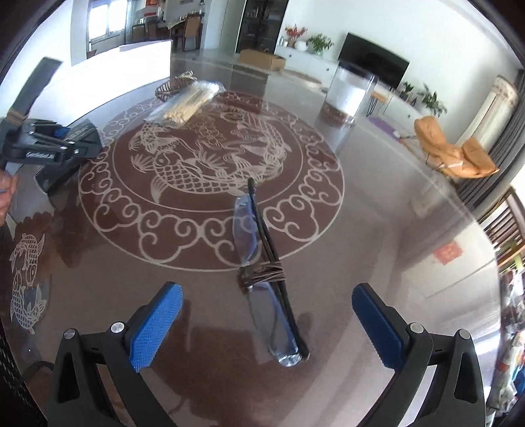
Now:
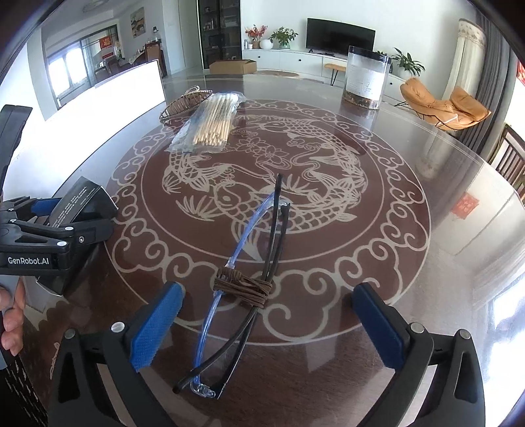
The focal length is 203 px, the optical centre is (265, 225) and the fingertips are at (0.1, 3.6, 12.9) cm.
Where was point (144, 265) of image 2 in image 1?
[95, 190]
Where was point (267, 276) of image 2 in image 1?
[156, 214]
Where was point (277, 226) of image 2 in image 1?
[181, 185]
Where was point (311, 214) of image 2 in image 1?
[209, 184]
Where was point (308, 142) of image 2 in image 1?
[250, 133]
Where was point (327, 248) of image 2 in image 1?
[206, 209]
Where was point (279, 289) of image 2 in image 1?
[158, 224]
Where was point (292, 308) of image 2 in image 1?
[159, 238]
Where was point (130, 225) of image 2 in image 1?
[98, 165]
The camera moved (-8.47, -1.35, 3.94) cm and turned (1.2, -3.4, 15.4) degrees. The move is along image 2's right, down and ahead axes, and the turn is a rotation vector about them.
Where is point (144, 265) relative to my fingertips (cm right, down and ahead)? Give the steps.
Match in image 1: (95, 190)
Lens distortion: too large to triangulate
Depth ≈ 12.3 cm
Right of the camera ≈ -8.6 cm
Down from the camera ≈ 2.8 cm
Offset = (right, down, depth) - fingertips = (-8.6, 2.8, 12.3) - (0.1, 3.6, 12.9) = (-8.7, -0.8, -0.6) cm
Between the fingers? no
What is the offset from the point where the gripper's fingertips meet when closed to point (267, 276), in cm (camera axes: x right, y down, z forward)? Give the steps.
Match in image 1: (156, 214)
Lens distortion: too large to triangulate
Depth ≈ 12.0 cm
Right of the camera = (x - centre x) * depth / focal length = (267 - 265) * 12.0 / 203 = 0.1 cm
Down from the camera = (y - centre y) * depth / focal length = (276 - 225) * 12.0 / 203 = 3.0 cm
Offset = (right, down, depth) - fingertips = (0.1, 3.0, 12.0) - (0.1, 3.6, 12.9) = (0.0, -0.6, -0.9) cm
Between the fingers? yes
